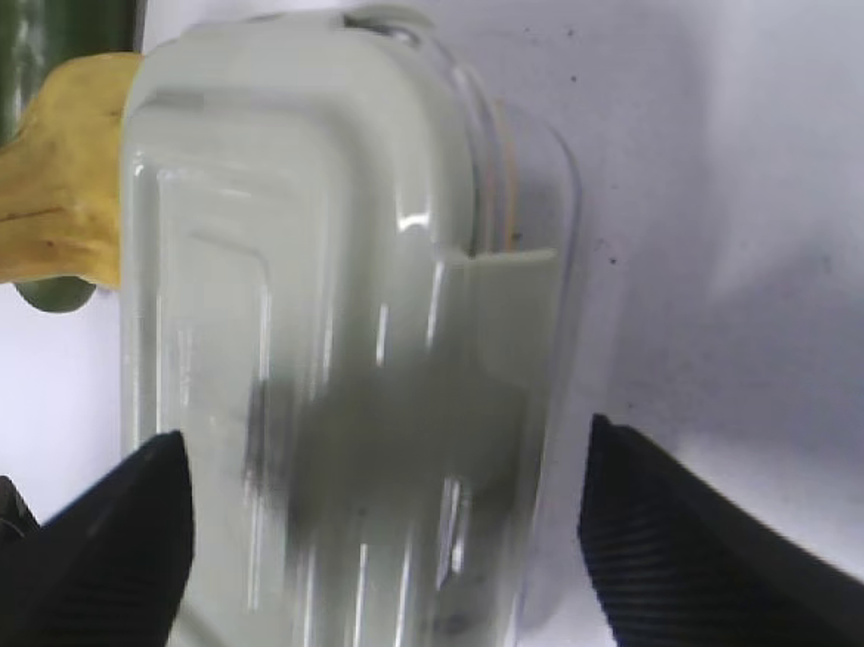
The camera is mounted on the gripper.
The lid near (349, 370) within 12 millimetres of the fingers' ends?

nope

